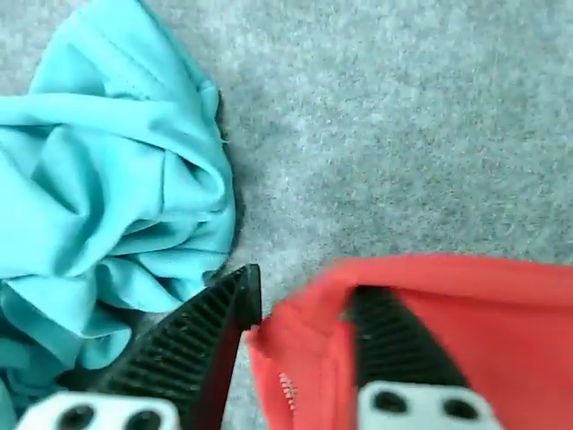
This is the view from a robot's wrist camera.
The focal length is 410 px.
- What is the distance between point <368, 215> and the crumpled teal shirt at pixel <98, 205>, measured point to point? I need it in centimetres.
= 10.4
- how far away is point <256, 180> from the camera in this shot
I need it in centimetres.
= 17.7
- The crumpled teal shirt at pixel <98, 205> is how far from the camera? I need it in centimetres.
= 14.0
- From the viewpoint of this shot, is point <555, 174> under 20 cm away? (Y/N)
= Y
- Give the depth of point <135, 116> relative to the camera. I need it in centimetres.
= 12.8
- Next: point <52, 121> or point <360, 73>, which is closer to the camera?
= point <52, 121>
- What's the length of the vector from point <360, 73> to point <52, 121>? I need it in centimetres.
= 11.7
